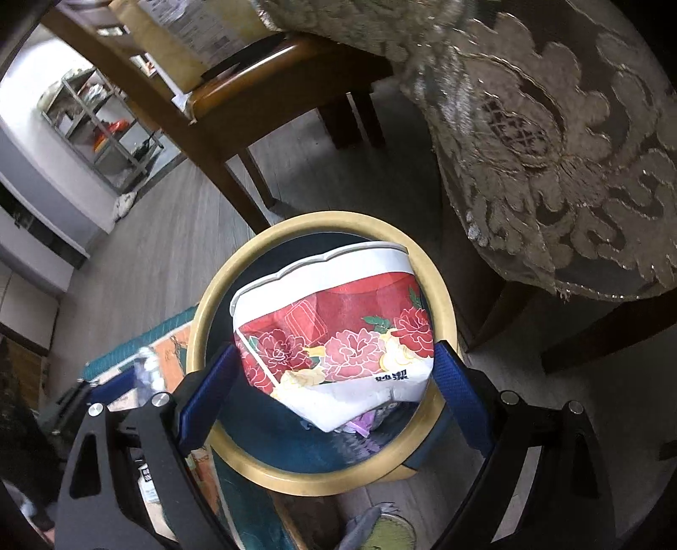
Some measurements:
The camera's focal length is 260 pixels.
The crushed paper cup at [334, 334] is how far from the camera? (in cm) The crushed paper cup at [334, 334] sits about 10.7 cm away.
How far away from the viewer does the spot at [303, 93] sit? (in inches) Looks like 9.4 in.
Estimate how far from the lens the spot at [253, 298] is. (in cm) The depth is 11.9 cm.
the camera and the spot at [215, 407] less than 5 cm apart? no
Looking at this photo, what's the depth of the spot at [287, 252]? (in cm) Around 28.4 cm.
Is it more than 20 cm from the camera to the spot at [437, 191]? yes
